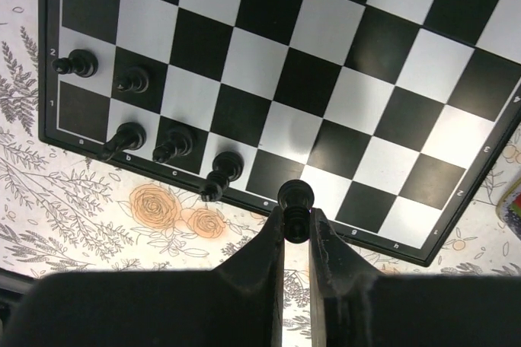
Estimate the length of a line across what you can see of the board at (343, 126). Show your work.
Actual span ~ 29.4 cm
Opposite edges: (39, 126), (515, 126)
Span in the image = 515 - 39 = 476 px
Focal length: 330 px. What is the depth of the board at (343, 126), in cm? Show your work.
Distance = focal length * actual span / span in the image = 330 * 29.4 / 476 = 20.4 cm
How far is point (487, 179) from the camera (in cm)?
22.3
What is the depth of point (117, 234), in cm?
26.2
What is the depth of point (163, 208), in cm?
24.9
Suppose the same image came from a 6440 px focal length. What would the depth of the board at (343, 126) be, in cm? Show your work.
Distance = focal length * actual span / span in the image = 6440 * 29.4 / 476 = 397.8 cm
